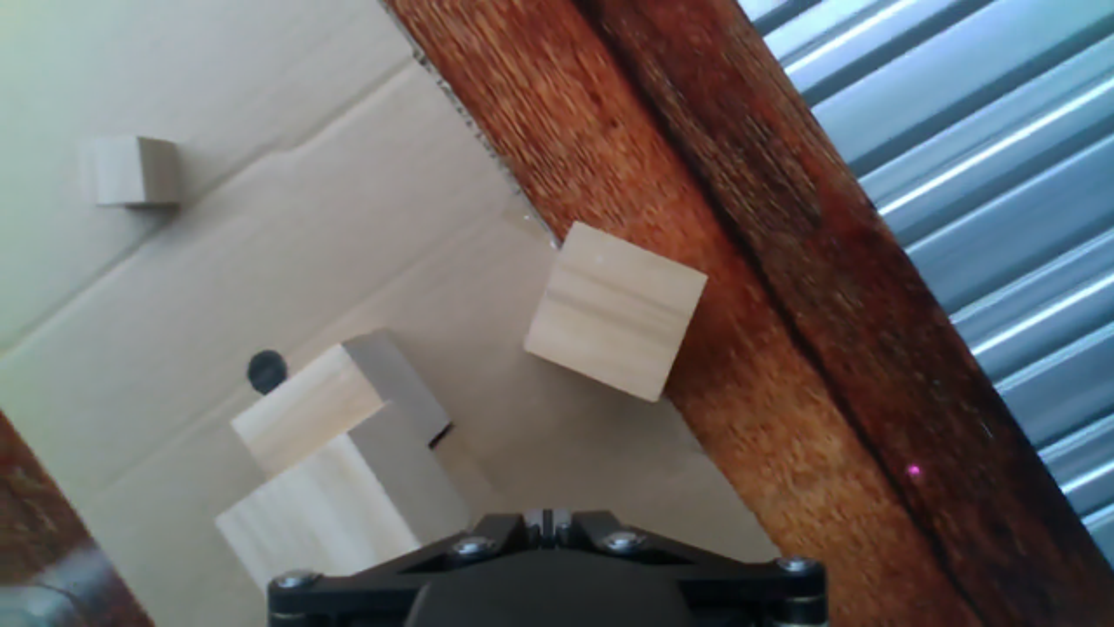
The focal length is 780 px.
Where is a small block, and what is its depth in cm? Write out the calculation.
Location: (617, 307)
Opposite edges: (546, 284), (681, 339)
Apparent size = √((681 - 546)² + (339 - 284)²) = 146 px
True size ≈ 6.1 cm
Depth = focal length × true size / apparent size = 780 × 6.1 / 146 = 32.6 cm
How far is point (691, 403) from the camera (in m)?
0.390
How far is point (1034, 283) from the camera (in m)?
0.373
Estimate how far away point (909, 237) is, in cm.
37.5
